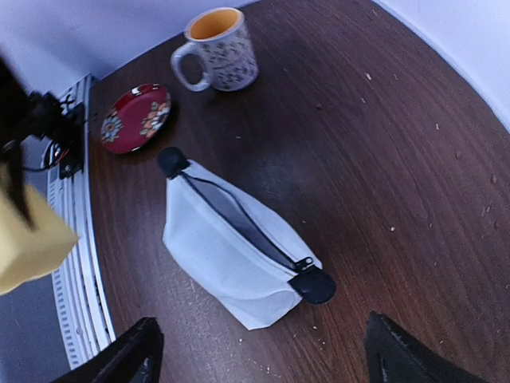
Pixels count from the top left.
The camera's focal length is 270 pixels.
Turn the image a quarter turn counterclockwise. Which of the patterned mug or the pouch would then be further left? the patterned mug
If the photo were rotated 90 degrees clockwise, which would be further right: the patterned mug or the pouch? the patterned mug
